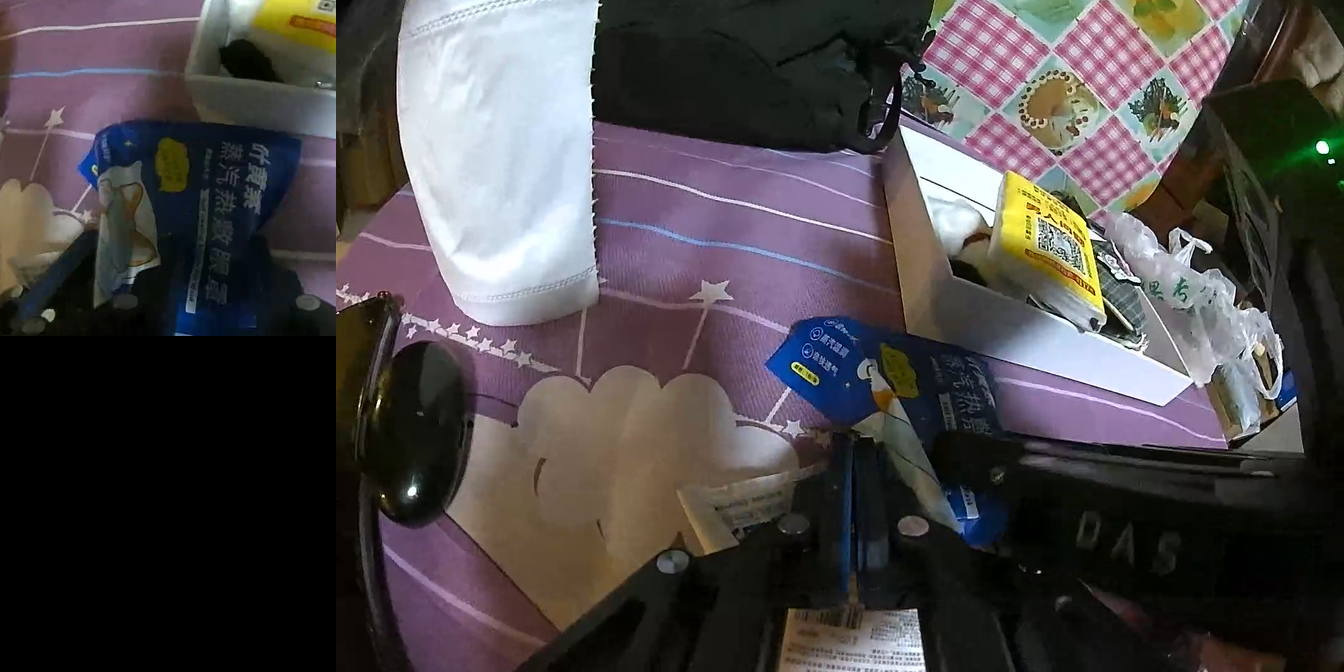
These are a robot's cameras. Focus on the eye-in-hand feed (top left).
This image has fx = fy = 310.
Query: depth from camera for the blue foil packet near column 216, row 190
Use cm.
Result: 12.7 cm
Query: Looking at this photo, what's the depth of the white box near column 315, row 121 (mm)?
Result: 115 mm
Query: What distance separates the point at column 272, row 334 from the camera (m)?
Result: 0.066 m
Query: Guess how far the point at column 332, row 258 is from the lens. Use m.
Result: 0.111 m
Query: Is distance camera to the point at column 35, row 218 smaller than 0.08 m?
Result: no
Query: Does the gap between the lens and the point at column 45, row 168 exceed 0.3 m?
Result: no
